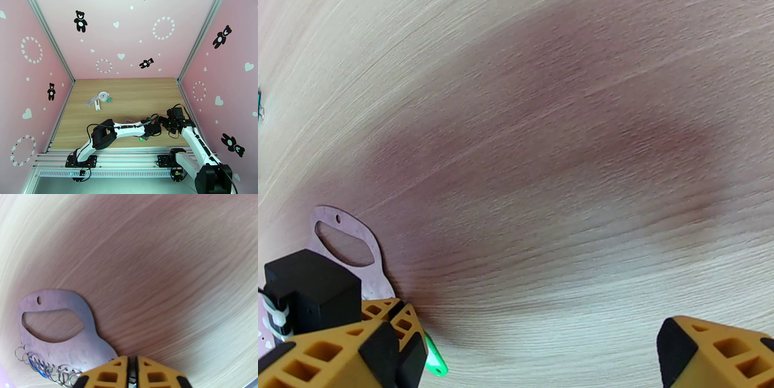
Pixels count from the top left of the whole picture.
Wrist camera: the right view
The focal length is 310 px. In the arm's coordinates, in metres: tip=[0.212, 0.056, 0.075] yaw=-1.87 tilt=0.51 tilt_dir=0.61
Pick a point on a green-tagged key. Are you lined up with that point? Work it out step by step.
Green-tagged key: pixel (434, 361)
Where the gripper would land: (583, 265)
Error right in the picture ~ -0.116 m
Error up in the picture ~ -0.113 m
Picture right, in the arm's axes = (cos(yaw), sin(yaw)) = (cos(-1.87), sin(-1.87)) = (-0.295, -0.956)
Picture up, in the arm's axes = (-sin(yaw), cos(yaw)) = (0.956, -0.295)
Move = error right * picture right + error up * picture up = -0.116 * (-0.295, -0.956) + (-0.113) * (0.956, -0.295) = (-0.074, 0.144) m
New position = tip + move = (0.212, 0.056) + (-0.074, 0.144) = (0.138, 0.200) m
Length of the move = sqrt((-0.074)**2 + 0.144**2) = 0.162 m
Lined up (within 0.02 m)? 0.162 >= 0.02, so no
